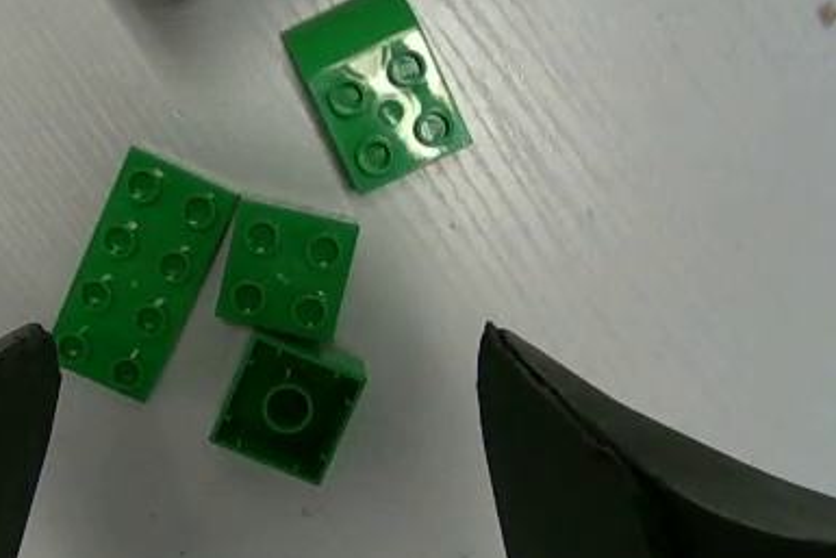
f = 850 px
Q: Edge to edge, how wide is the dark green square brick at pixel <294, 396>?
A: approximately 3.2 cm
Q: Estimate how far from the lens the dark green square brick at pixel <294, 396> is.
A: approximately 22.2 cm
